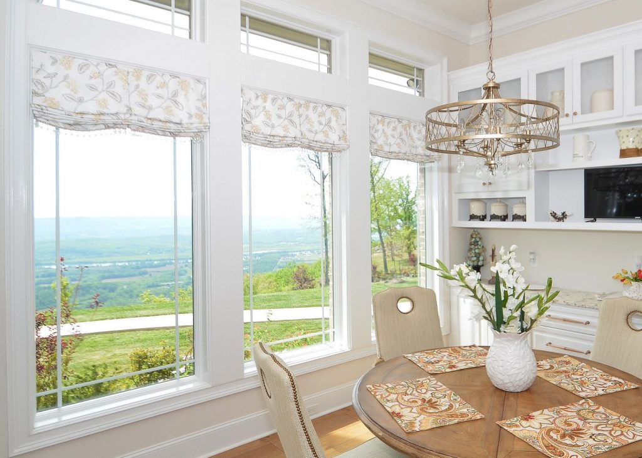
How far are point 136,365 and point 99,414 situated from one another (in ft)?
1.01

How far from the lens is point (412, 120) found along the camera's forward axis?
3748mm

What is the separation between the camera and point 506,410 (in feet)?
5.27

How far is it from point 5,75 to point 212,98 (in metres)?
0.99

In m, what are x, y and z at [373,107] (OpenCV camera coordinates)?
(0.40, -0.92, 3.45)

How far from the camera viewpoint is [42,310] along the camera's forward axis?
220cm

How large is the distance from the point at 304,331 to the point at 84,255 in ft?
5.03

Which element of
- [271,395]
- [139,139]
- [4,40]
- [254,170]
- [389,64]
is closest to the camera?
[271,395]

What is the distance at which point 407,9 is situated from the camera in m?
3.64

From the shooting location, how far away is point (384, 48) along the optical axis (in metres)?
3.63

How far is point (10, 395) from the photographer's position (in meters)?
2.02

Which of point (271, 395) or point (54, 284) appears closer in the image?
point (271, 395)

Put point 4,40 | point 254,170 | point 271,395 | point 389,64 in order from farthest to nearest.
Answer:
point 389,64 > point 254,170 > point 4,40 > point 271,395

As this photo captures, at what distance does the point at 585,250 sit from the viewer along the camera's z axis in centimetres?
353

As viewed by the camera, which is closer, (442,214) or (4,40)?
(4,40)

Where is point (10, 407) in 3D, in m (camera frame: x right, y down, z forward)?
(-1.38, 0.79, 2.02)

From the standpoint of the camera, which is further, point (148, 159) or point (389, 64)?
point (389, 64)

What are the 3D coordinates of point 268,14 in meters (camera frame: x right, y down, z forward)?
(-0.34, -1.40, 2.95)

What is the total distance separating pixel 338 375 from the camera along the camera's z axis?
10.8 ft

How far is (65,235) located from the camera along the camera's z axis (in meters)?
2.26

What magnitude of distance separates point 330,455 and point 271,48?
8.46 feet

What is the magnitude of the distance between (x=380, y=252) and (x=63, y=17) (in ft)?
8.42

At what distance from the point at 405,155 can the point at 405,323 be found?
151 cm
